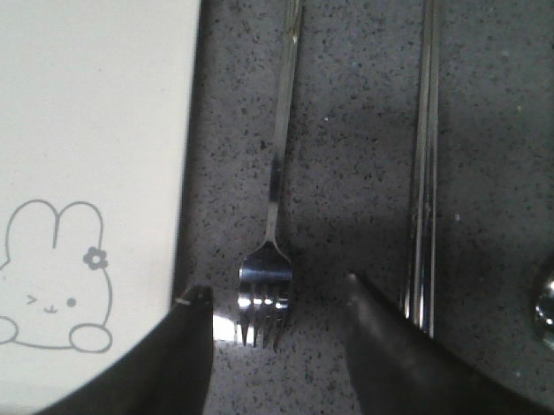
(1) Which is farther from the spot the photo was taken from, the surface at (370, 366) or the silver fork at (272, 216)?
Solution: The silver fork at (272, 216).
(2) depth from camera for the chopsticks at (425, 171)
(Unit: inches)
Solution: 8.6 inches.
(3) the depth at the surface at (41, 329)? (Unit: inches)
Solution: 8.4 inches.
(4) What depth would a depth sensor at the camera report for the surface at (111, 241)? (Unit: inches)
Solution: 8.5 inches.
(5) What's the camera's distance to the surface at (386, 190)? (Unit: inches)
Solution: 8.6 inches.
